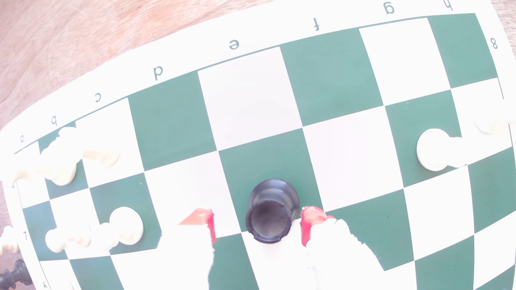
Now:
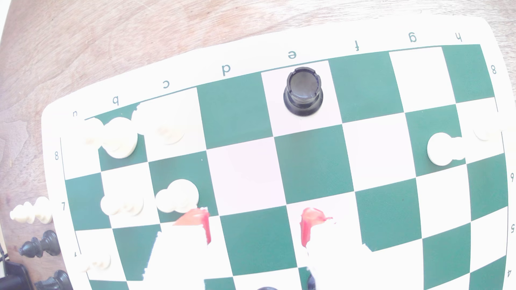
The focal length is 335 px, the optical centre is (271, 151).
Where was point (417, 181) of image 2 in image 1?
[406, 192]
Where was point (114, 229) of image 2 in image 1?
[70, 261]
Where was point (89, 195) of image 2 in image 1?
[44, 225]
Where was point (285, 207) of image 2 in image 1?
[240, 235]
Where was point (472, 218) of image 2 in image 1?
[476, 230]
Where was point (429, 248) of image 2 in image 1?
[423, 270]
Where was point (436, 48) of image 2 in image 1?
[420, 19]
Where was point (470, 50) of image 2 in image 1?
[463, 21]
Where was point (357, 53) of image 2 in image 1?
[317, 34]
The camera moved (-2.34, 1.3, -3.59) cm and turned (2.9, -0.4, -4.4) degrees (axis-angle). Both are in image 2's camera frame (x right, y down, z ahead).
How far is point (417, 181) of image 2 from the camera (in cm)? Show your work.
Match in image 1: (406, 192)
Lens distortion: too large to triangulate
Depth by eye ≈ 17.2 cm
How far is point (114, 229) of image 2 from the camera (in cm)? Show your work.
Match in image 1: (70, 261)
Lens distortion: too large to triangulate
Depth by eye ≈ 18.5 cm
